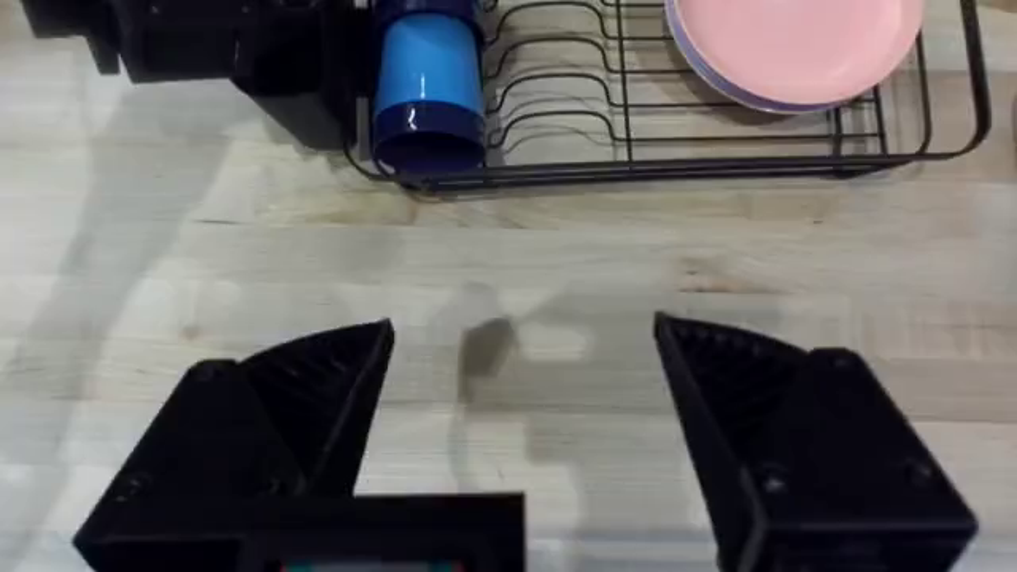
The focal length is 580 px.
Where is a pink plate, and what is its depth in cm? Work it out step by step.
Location: (795, 50)
Edges: (685, 57), (904, 57)
Size in pixels = 904 − 685 = 219 px
Actual size ≈ 14.3 cm
Depth = focal length × actual size ÷ size in pixels = 580 × 14.3 ÷ 219 = 37.9 cm
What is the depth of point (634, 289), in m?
0.43
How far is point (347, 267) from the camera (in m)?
0.43
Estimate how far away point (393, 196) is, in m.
0.44
